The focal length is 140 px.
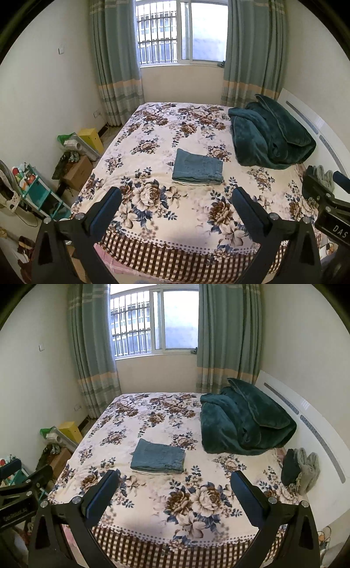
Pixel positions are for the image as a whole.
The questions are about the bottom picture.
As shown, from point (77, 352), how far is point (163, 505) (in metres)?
2.227

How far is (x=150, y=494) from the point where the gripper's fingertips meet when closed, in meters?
0.634

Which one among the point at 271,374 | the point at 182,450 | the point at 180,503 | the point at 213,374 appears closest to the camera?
the point at 180,503

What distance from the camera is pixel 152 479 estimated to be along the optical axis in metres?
0.745

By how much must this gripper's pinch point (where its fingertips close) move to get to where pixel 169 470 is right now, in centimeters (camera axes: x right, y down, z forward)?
(-2.6, 18.5, 62.4)

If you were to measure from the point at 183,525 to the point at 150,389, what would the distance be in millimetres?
1780

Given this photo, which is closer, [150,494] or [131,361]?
[150,494]

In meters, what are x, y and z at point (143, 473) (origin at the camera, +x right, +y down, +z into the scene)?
(-0.185, 0.247, 0.768)

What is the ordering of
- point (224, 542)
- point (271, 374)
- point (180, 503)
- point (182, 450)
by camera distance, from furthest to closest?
point (271, 374)
point (182, 450)
point (180, 503)
point (224, 542)

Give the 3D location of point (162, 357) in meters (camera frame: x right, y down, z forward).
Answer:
(-0.160, -0.986, 1.586)

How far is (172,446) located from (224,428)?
383mm

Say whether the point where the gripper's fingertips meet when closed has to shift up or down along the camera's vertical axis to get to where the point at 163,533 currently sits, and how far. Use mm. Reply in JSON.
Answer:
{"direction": "down", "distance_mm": 442}

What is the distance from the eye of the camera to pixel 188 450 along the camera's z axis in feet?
3.040

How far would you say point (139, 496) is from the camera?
25.72 inches

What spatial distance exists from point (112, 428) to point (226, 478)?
101.3 centimetres

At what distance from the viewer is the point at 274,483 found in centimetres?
65.7

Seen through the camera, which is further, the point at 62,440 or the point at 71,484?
the point at 62,440

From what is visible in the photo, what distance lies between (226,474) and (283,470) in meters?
0.477

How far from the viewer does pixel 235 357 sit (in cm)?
140.7

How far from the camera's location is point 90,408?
1.994 meters

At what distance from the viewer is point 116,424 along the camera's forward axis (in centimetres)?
117.4

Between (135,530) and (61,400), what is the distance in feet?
6.495

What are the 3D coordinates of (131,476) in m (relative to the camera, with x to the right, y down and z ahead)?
(-0.261, 0.271, 0.753)

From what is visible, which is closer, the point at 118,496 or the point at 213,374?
the point at 118,496

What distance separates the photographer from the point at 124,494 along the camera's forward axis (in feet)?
2.153

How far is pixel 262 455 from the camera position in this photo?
33.69 inches

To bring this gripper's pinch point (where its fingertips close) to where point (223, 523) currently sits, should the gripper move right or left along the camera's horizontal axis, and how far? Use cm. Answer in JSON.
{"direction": "right", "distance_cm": 24.6}
